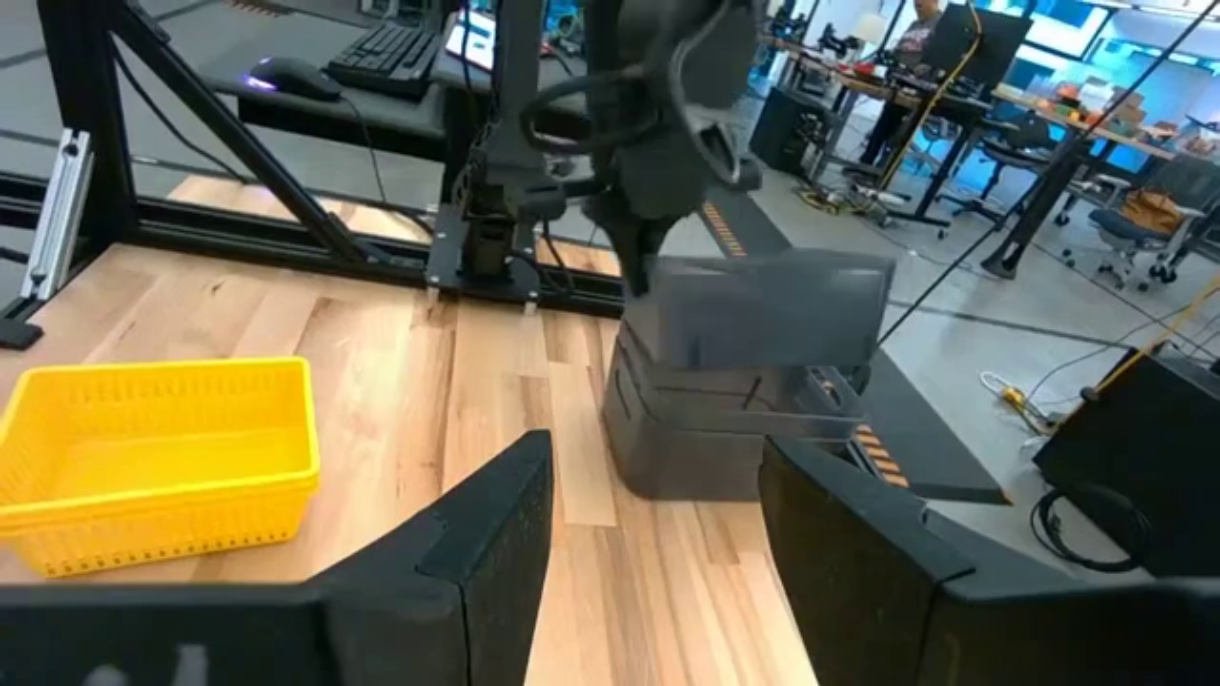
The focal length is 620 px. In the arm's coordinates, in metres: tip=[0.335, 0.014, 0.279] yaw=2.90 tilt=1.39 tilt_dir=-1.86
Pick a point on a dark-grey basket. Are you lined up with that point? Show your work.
Dark-grey basket: at (765, 302)
Spot straight below the gripper: below the picture
Gap right in the picture ≈ 0.132 m
Gap up in the picture ≈ 0.314 m
Picture right, in the arm's axes = (cos(yaw), sin(yaw)) = (cos(2.90), sin(2.90)) = (-0.971, 0.239)
Picture up, in the arm's axes = (-sin(yaw), cos(yaw)) = (-0.239, -0.971)
Move = gap right × picture right + gap up × picture up = 0.132 × (-0.971, 0.239) + 0.314 × (-0.239, -0.971) = (-0.203, -0.273) m
Goal = tip + move = (0.335, 0.014) + (-0.203, -0.273) = (0.132, -0.259) m
Distance to move = √((-0.203)² + (-0.273)²) = 0.340 m
Lined up (within 0.02 m)? 0.340 ≥ 0.02, so no
